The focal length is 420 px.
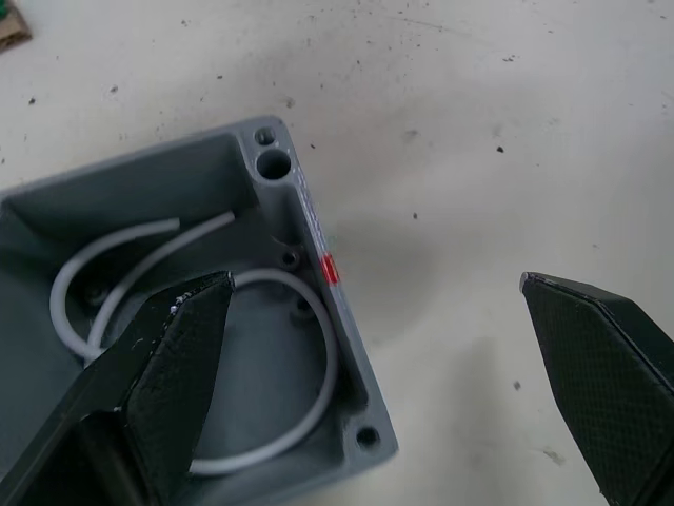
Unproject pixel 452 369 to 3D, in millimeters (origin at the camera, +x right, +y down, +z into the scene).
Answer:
(33, 34, 120)

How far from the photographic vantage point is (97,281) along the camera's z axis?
0.118 m

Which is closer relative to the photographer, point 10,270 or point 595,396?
point 595,396

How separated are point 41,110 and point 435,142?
0.455 feet

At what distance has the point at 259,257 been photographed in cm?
12.6

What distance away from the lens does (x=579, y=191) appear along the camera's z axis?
139mm

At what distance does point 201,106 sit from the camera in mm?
146

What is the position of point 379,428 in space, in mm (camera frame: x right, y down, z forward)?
(8, 35, 81)

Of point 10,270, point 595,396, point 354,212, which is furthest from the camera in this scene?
point 354,212

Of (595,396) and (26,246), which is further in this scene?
(26,246)

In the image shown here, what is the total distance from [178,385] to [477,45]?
0.507ft

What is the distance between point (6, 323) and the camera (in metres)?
0.096

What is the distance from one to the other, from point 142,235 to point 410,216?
0.082 meters

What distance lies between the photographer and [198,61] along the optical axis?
0.495 feet

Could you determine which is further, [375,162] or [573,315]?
[375,162]

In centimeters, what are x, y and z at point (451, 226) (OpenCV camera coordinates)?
(3.6, -0.8, 13.4)

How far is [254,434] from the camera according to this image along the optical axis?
0.362 ft

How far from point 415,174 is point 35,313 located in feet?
0.385

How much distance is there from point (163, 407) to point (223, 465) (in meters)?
0.050

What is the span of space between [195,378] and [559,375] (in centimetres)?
7.2

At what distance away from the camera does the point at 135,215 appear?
116 millimetres

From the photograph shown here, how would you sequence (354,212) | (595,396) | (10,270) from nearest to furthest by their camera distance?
(595,396) < (10,270) < (354,212)

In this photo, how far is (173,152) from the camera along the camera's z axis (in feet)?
0.320
